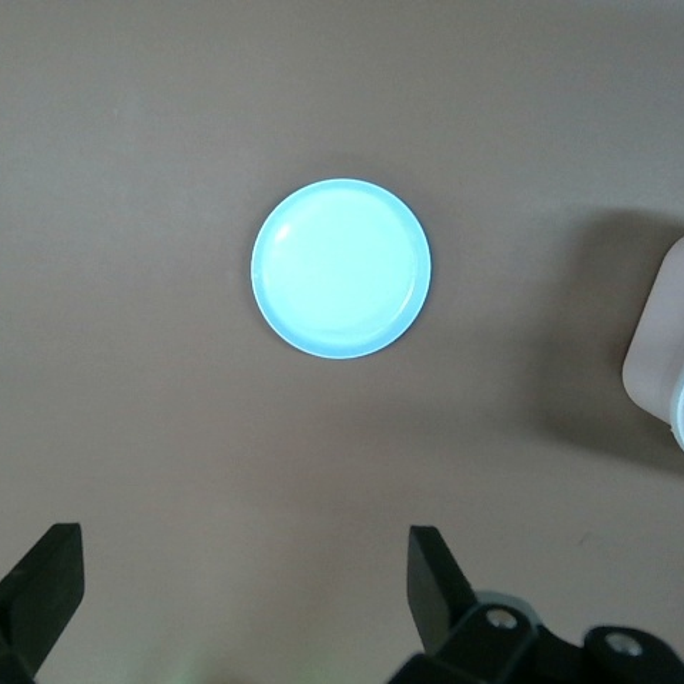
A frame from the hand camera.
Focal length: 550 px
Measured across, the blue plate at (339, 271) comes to 187 mm.
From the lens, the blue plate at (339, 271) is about 586 mm away.
